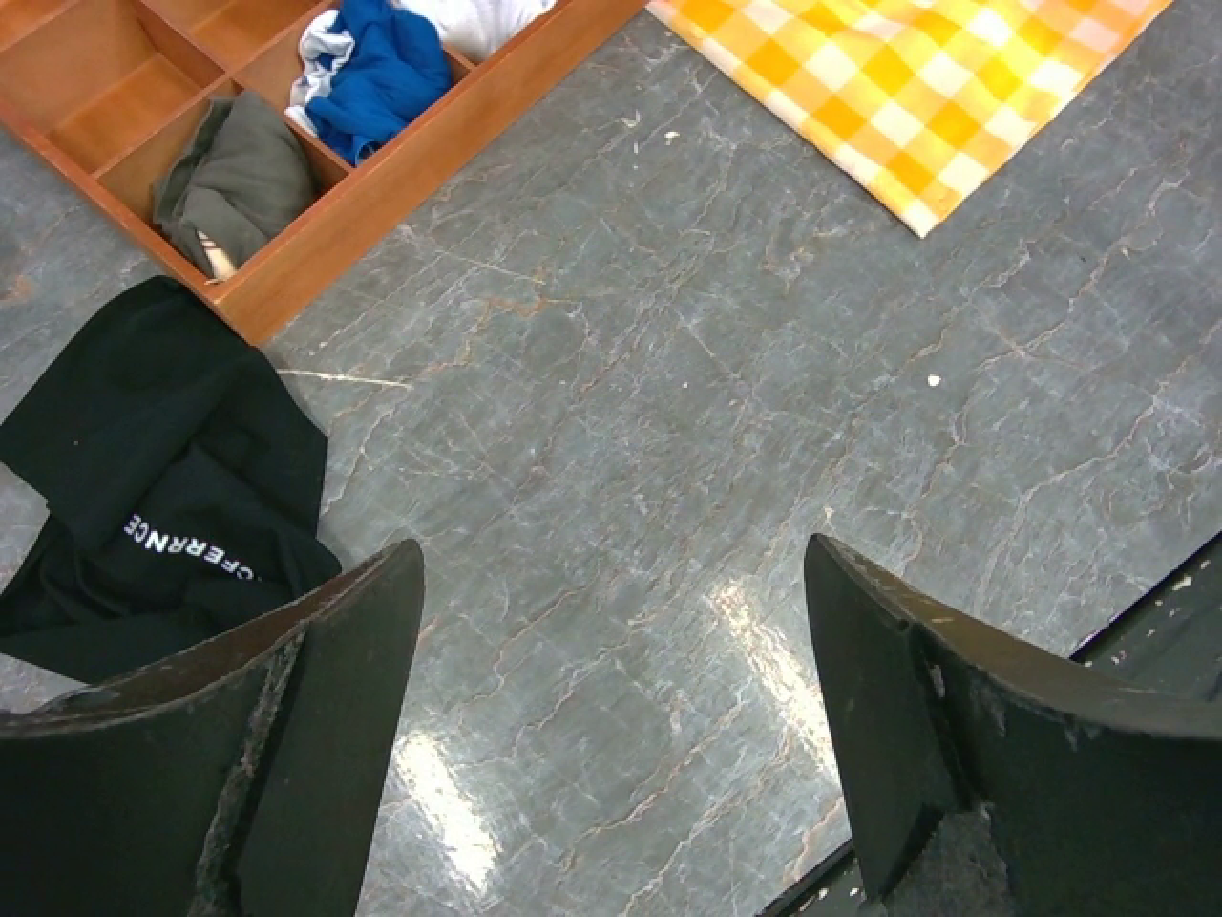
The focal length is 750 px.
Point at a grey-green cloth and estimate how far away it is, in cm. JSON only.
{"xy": [239, 182], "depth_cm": 34.7}
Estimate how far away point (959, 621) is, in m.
0.100
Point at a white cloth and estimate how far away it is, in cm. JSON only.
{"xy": [319, 42], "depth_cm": 37.4}
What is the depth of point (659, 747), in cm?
33.6
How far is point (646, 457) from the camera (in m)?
0.374
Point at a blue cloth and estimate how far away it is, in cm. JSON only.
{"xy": [396, 75], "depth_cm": 36.6}
